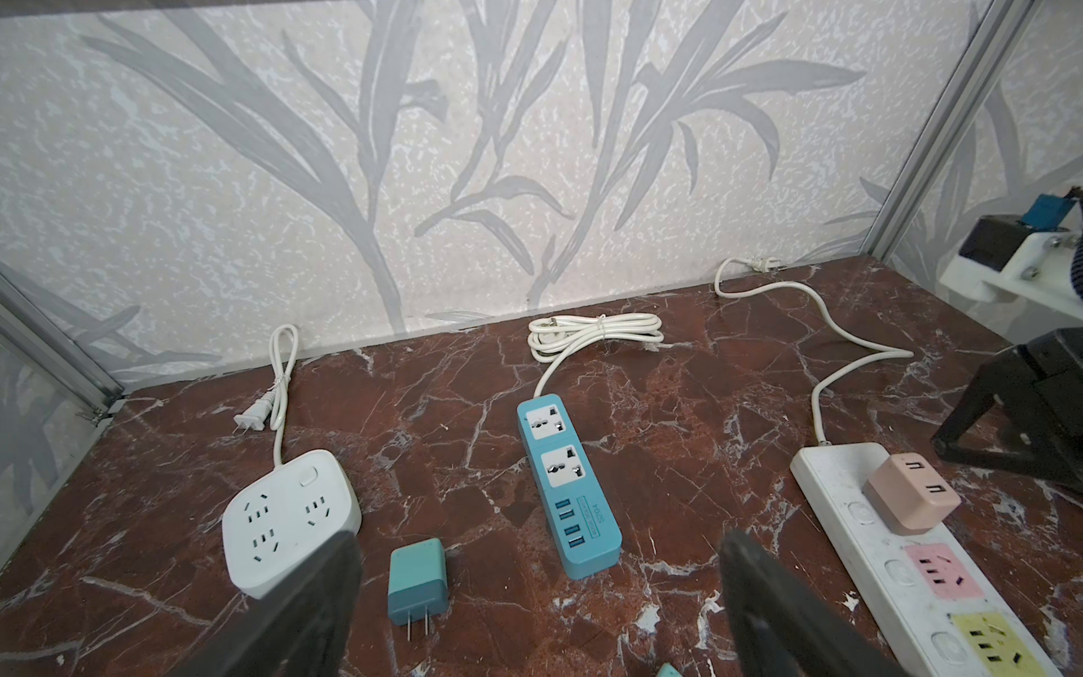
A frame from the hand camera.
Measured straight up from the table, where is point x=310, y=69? Its height is 29.8 cm.
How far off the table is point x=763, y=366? Its height is 0.0 cm.
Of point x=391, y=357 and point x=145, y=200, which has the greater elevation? Point x=145, y=200 is higher.
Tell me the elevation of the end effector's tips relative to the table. The drop is 24.9 cm.
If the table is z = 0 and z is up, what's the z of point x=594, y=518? It's 3.0 cm up.
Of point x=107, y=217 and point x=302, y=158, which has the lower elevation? It's point x=107, y=217.
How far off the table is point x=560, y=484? It's 3.1 cm up.
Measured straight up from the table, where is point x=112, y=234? Its height is 17.4 cm.
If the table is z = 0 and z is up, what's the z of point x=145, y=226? It's 17.8 cm up.
